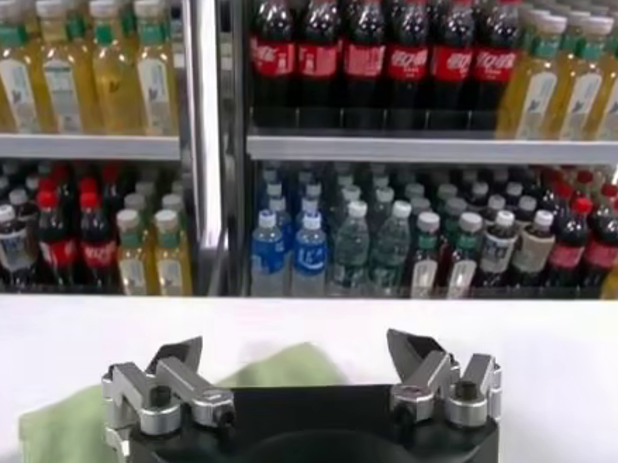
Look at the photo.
**Question:** What distance separates the point at <131, 85> from the camera?
**Answer:** 73.6 cm.

**Question:** What distance separates the point at <408, 276> from the camera?
**Answer:** 92.2 cm.

**Question:** What distance separates the point at <85, 148> from the camera?
**Answer:** 74.2 cm.

**Question:** What distance separates the point at <352, 292> from the camera?
**Answer:** 90.9 cm.

